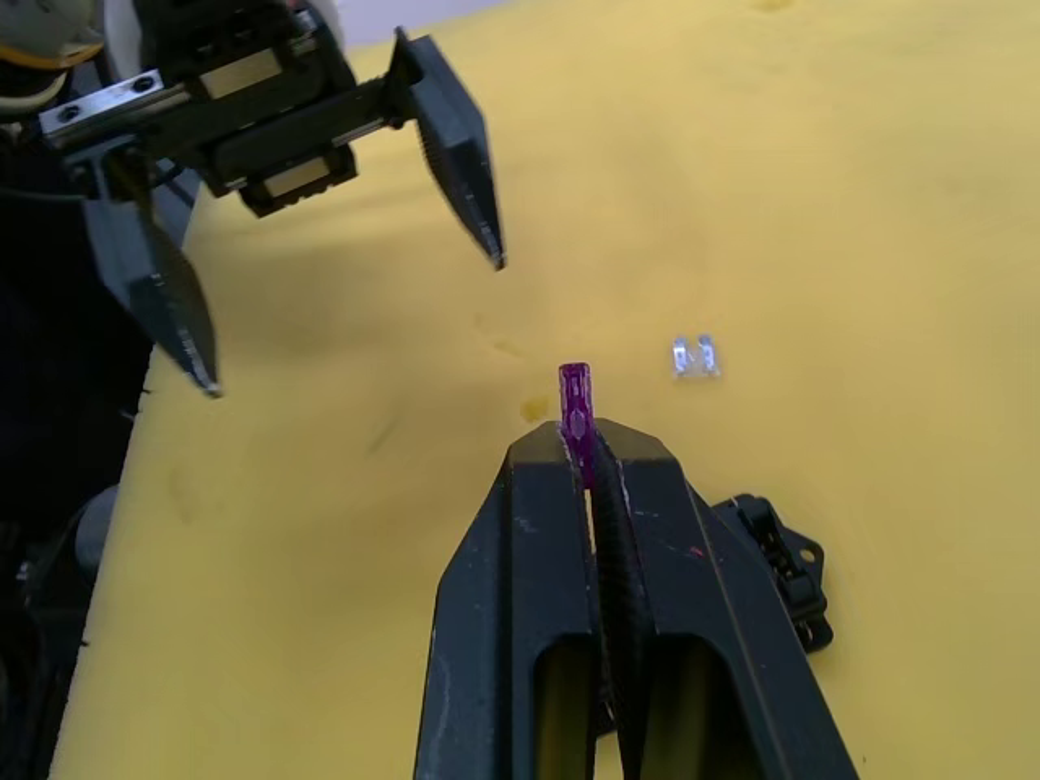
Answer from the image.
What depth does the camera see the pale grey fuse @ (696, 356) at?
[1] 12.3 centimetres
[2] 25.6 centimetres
[2]
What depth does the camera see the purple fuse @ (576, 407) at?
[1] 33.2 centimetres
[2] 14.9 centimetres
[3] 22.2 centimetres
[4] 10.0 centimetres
[4]
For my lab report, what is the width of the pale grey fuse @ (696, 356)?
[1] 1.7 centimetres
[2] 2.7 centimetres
[1]
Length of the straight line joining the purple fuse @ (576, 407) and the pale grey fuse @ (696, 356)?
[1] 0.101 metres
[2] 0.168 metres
[2]
